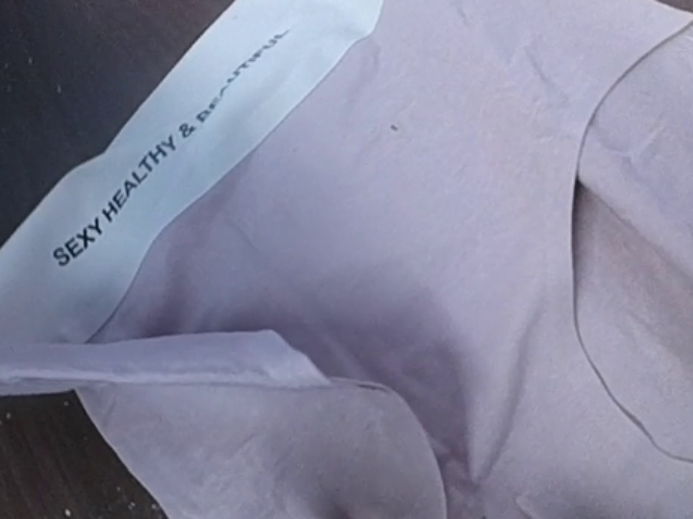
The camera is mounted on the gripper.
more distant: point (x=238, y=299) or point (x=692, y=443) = Point (x=238, y=299).
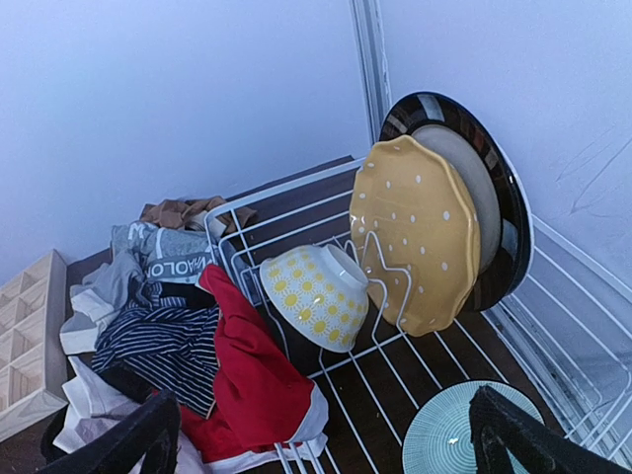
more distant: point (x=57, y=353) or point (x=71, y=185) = Point (x=71, y=185).
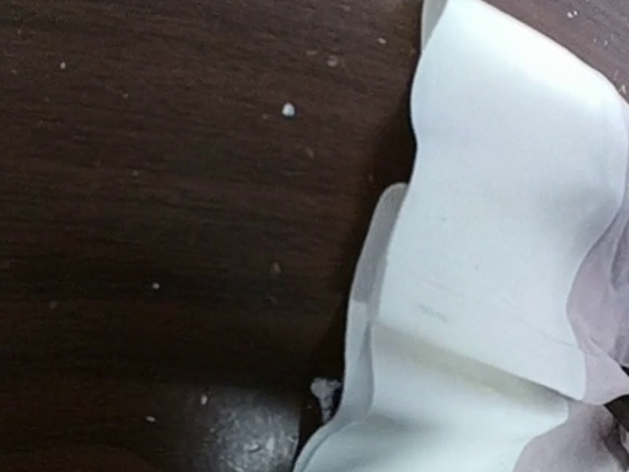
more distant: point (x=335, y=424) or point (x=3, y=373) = Point (x=335, y=424).
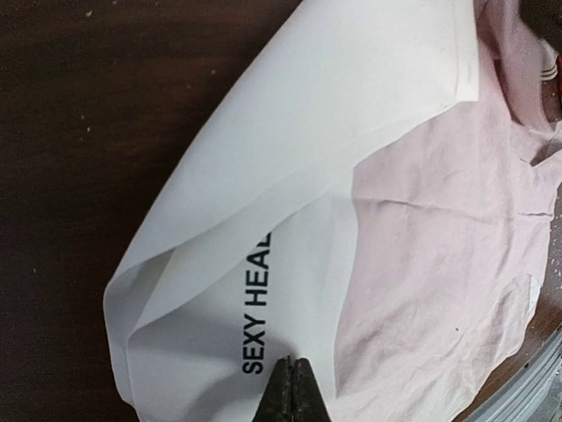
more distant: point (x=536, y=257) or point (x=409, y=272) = Point (x=536, y=257).
